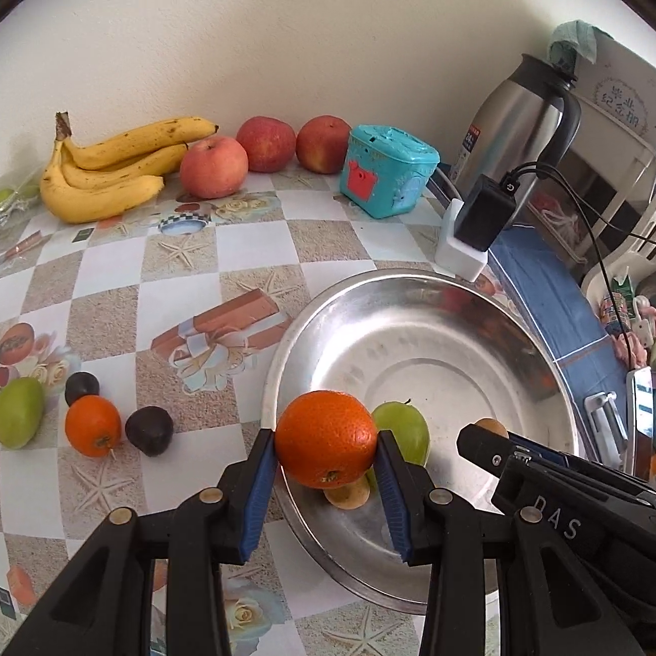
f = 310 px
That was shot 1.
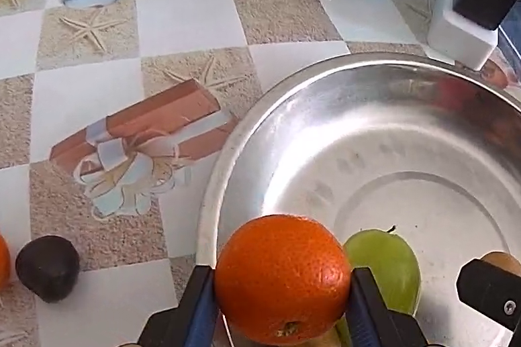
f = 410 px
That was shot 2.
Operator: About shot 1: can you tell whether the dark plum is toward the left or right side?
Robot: left
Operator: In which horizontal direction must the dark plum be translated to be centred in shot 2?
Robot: right
